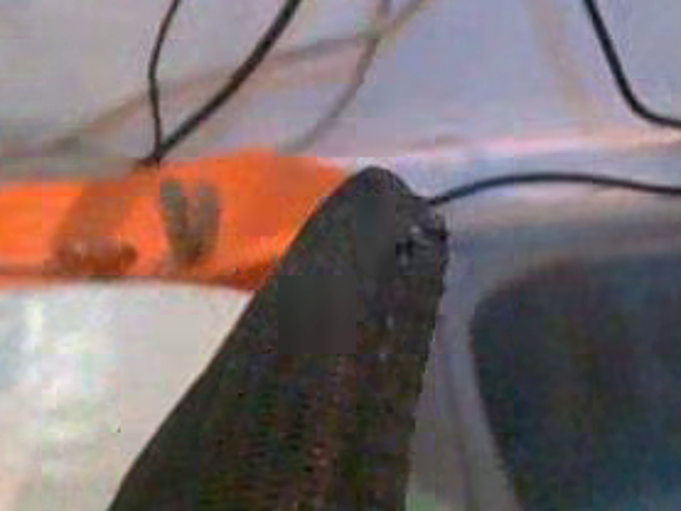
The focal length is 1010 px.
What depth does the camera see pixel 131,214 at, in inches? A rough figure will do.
18 inches
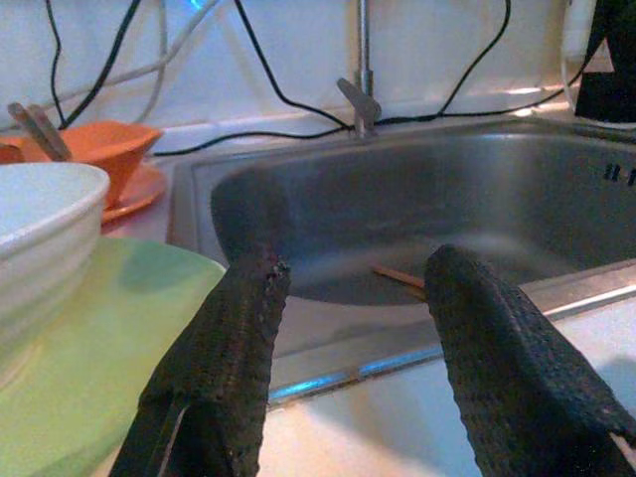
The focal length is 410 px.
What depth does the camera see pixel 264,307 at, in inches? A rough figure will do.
3 inches
